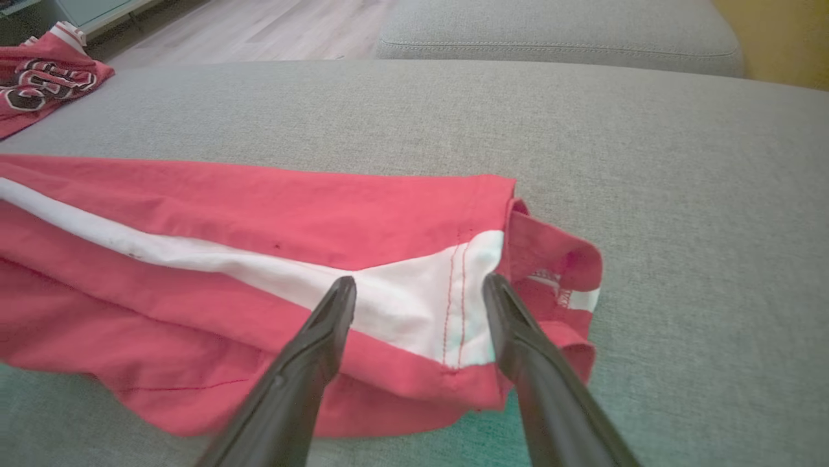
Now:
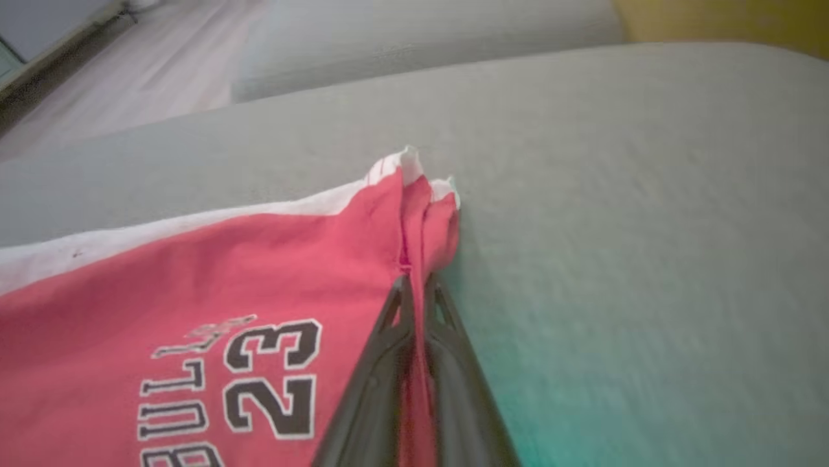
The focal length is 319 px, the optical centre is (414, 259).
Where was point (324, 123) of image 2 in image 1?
[504, 84]
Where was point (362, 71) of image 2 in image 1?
[501, 55]
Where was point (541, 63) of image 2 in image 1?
[691, 75]
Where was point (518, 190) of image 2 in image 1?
[680, 159]
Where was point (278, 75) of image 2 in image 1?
[424, 45]
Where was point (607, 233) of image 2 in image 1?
[752, 202]
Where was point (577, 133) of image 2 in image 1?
[726, 131]
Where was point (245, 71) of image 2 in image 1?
[395, 35]
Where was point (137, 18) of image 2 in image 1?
out of view
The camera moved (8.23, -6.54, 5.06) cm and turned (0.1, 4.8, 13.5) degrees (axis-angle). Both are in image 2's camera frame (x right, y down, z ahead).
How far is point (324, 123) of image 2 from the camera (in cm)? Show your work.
Match in image 1: (504, 84)
Lens distortion: small
With the camera's turn undone = (504, 84) rotated by (-0.1, -4.8, -13.5) degrees = (434, 74)
Parallax in x = 434 - 324 = 110 px
Pixels from centre = 434 - 414 = 20 px
Depth = (focal length × move right - pixels from centre × move ahead) / parallax = (319 × 8.23 - 20 × 5.06) / 110 = (2625.37 - 101.2) / 110 = 2524.17 / 110 = 22.9 cm
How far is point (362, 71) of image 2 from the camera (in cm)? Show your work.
Match in image 1: (501, 55)
Lens distortion: small
With the camera's turn undone = (501, 55) rotated by (-0.1, -4.8, -13.5) degrees = (424, 47)
Parallax in x = 424 - 362 = 62 px
Pixels from centre = 424 - 414 = 10 px
Depth = (focal length × move right - pixels from centre × move ahead) / parallax = (319 × 8.23 - 10 × 5.06) / 62 = (2625.37 - 50.6) / 62 = 2574.77 / 62 = 41.5 cm
